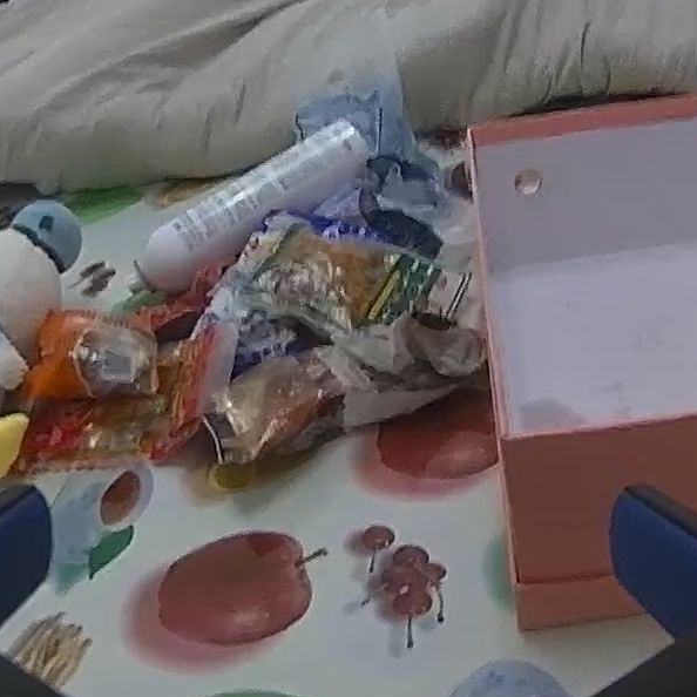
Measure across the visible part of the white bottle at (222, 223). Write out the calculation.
Real span ≈ 22.4 cm
Edges: (140, 276), (361, 135)
Apparent span = √((361 - 140)² + (276 - 135)²) = 262 px
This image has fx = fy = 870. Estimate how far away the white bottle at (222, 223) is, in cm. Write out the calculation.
Distance from the camera = focal length × real span / apparent span = 870 × 22.4 / 262 = 74.4 cm
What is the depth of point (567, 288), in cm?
62.2
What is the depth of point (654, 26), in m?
0.847
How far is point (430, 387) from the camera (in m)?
0.540
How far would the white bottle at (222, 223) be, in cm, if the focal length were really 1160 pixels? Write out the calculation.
Distance from the camera = focal length × real span / apparent span = 1160 × 22.4 / 262 = 99.2 cm
